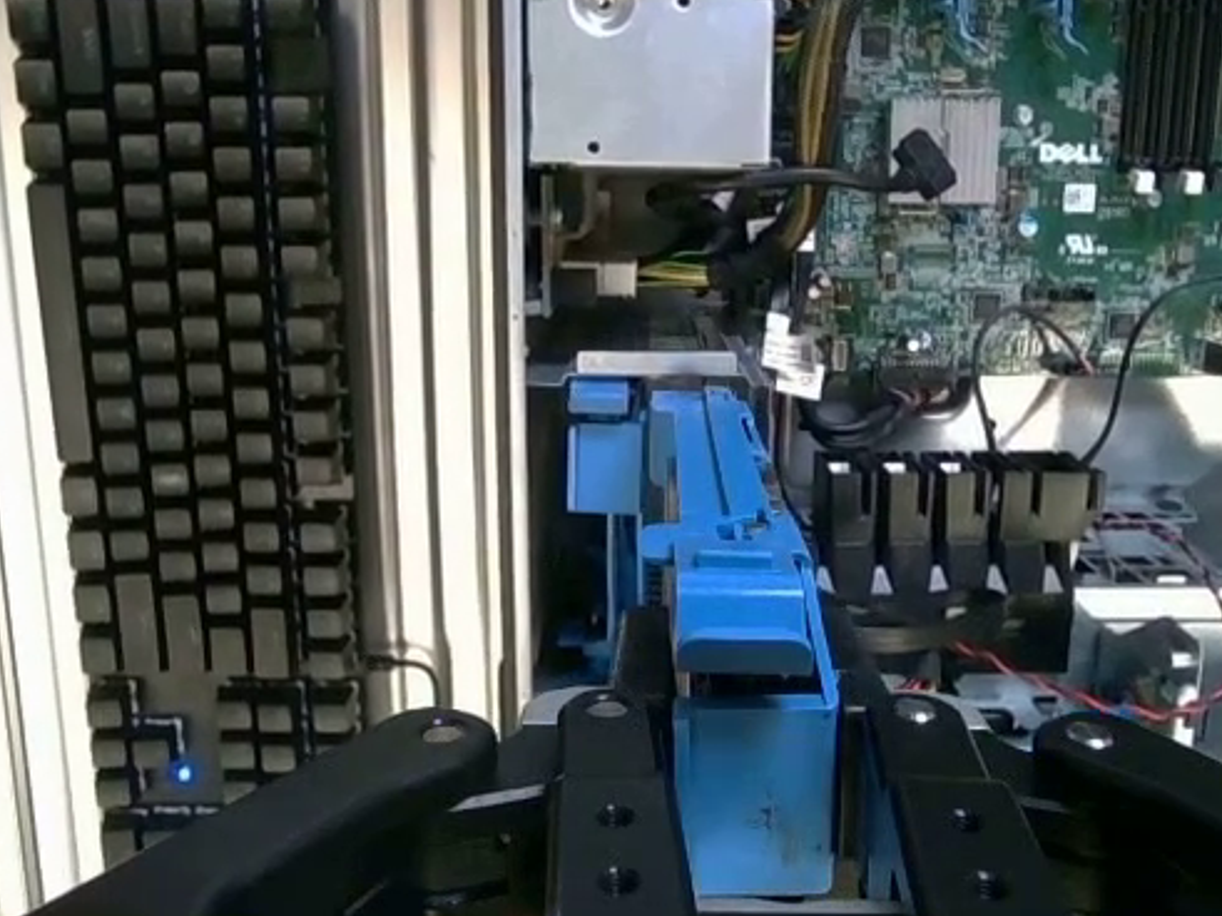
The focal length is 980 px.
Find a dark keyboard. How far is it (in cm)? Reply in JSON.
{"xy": [177, 138], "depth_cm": 38.0}
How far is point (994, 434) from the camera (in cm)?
39.2
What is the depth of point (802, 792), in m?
0.116
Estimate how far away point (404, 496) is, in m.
0.442
